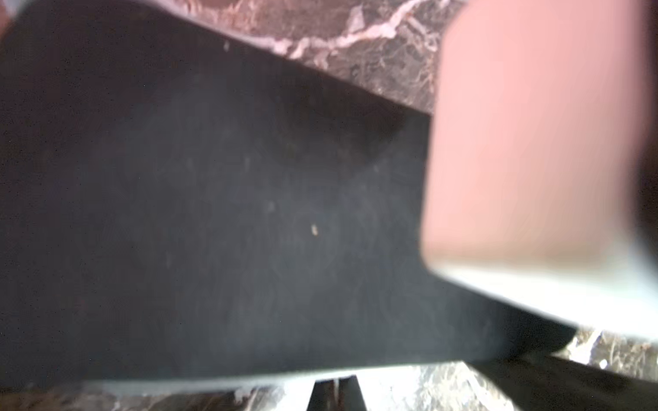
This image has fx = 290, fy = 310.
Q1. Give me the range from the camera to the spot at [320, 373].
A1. 83mm.

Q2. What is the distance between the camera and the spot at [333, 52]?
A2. 131mm.

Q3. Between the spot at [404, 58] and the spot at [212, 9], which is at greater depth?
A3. The spot at [404, 58].

